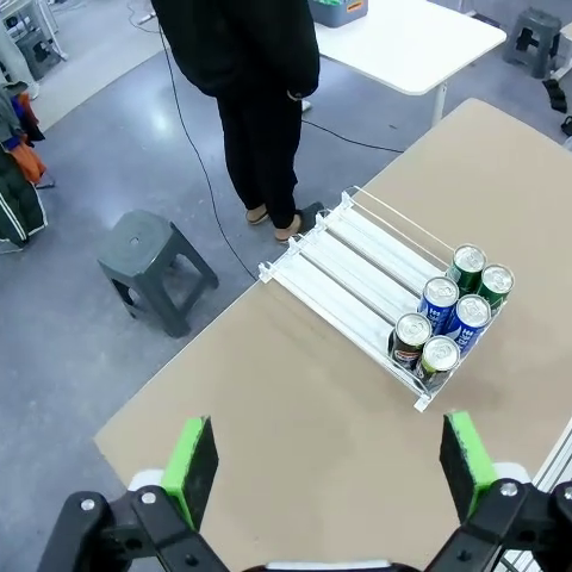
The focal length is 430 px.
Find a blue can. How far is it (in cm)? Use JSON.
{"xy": [440, 292], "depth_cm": 60.2}
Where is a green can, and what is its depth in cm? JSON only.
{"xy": [468, 259], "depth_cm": 62.7}
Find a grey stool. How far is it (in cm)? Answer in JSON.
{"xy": [143, 243], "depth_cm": 142.9}
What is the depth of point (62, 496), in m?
1.355
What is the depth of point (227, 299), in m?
1.784
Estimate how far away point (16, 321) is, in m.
1.757
